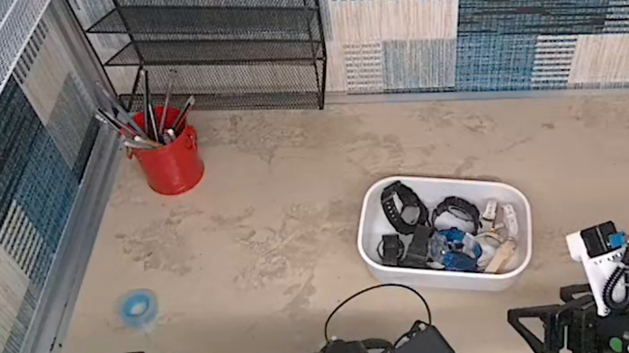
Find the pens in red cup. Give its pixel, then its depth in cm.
(153, 133), 107.0 cm
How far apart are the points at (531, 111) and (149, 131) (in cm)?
64.7
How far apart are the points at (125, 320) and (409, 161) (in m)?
0.493
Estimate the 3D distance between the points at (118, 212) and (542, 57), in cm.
76.5
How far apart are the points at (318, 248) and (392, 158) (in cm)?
20.6
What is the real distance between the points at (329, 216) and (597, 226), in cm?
48.4
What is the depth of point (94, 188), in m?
1.155
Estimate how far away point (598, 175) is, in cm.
112.7
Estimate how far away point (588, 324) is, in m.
0.703
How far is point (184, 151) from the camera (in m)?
1.059
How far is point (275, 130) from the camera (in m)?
1.188
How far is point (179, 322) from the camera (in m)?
0.958
